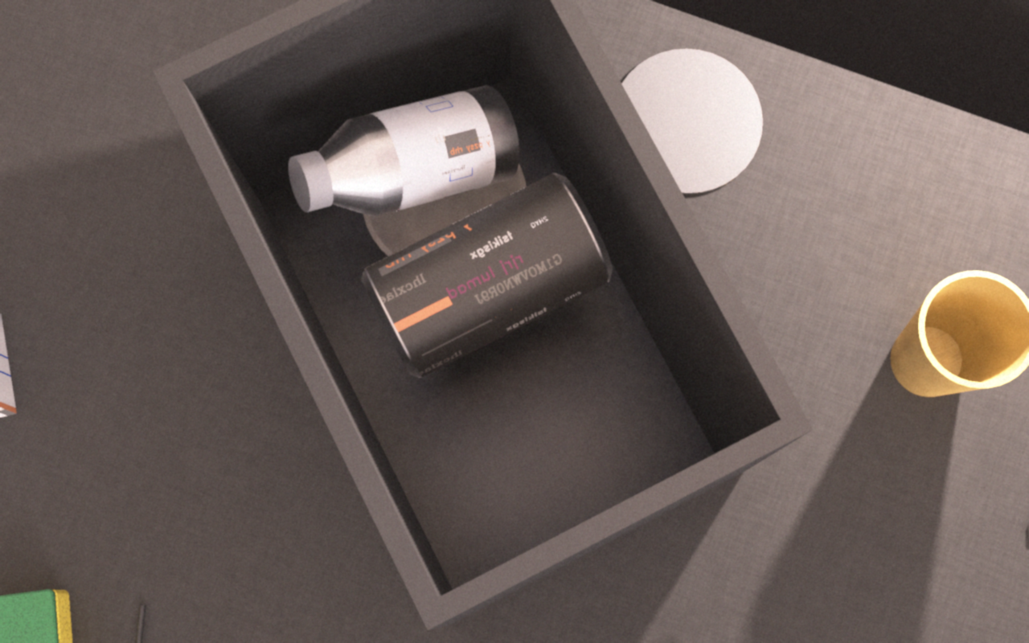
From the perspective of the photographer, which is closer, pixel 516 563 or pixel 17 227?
pixel 516 563

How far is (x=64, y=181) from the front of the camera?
0.95 meters

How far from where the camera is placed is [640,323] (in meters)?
0.93

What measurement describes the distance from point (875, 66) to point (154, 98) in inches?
23.34

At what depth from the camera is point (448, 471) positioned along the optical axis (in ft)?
2.99

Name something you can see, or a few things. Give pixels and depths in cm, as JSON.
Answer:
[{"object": "can", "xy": [488, 274], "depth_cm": 77.5}, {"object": "bottle", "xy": [411, 155], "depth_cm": 78.9}]

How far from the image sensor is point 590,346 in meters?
0.92

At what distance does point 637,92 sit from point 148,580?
1.402 feet

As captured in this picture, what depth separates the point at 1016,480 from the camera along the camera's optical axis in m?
0.91

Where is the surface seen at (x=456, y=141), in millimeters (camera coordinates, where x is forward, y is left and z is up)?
(800, 31, 96)

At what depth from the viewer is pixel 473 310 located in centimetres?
77.8

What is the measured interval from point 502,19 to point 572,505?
0.29 meters

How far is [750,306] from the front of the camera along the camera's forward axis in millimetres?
932

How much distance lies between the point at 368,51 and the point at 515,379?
22.8 cm

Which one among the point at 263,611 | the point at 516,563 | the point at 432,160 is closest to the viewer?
the point at 516,563

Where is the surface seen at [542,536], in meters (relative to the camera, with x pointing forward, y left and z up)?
(0.903, -0.017, -0.129)

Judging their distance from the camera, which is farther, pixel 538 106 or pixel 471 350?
pixel 538 106

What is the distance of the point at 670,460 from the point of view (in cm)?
91.1
